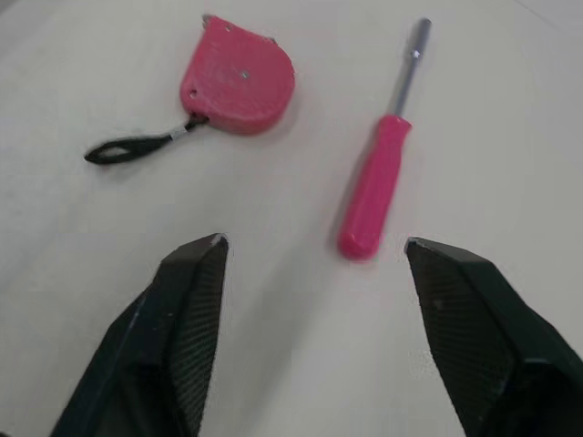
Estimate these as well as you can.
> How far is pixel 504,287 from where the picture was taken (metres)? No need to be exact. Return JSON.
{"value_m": 0.07}
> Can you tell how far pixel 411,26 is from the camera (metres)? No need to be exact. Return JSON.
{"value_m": 0.24}
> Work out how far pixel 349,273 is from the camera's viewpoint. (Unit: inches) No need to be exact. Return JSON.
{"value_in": 7}
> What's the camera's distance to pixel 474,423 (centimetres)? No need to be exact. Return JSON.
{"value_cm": 7}
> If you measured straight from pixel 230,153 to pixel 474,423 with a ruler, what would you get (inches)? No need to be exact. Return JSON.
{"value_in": 6}
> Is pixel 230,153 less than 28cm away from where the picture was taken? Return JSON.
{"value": true}
